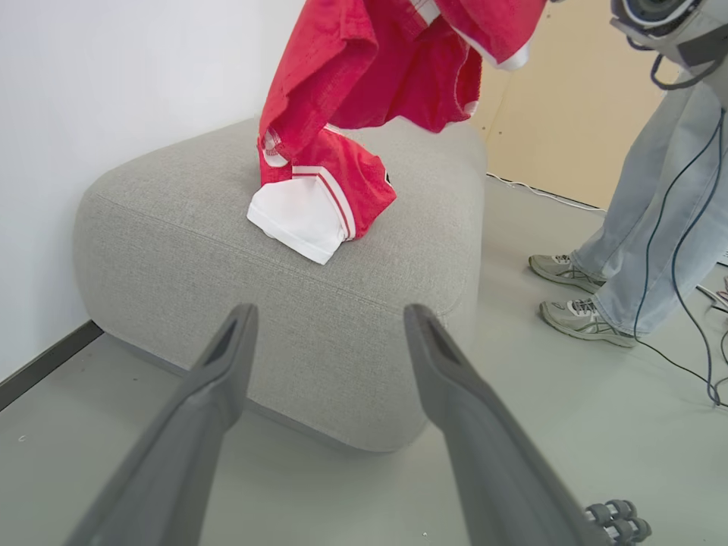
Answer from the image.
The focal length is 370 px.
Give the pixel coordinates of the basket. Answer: Basket not visible.
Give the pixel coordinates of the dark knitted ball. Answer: Not in view.
